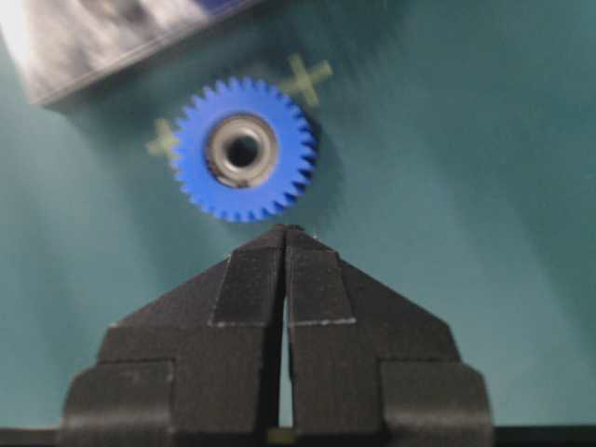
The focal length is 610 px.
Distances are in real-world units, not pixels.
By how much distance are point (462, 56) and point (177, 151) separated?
133mm

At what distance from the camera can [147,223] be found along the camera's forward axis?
0.963ft

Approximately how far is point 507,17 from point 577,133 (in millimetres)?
59

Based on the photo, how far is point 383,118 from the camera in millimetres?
273

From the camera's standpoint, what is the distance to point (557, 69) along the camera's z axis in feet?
0.846

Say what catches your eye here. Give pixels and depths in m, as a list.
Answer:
- small gear (244,150): 0.274 m

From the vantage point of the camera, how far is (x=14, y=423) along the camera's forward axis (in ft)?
1.014

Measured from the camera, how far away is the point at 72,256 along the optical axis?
302mm

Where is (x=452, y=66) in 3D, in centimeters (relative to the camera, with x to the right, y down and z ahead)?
(7.0, -7.3, 26.7)

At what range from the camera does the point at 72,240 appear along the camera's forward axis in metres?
0.302

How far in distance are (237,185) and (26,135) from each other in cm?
12.1

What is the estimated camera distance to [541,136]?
26.0 cm

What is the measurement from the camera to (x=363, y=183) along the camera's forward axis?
275 millimetres

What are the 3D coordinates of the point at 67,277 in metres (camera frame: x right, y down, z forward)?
(-0.113, 0.022, 0.303)

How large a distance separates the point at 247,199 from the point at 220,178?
0.056 feet
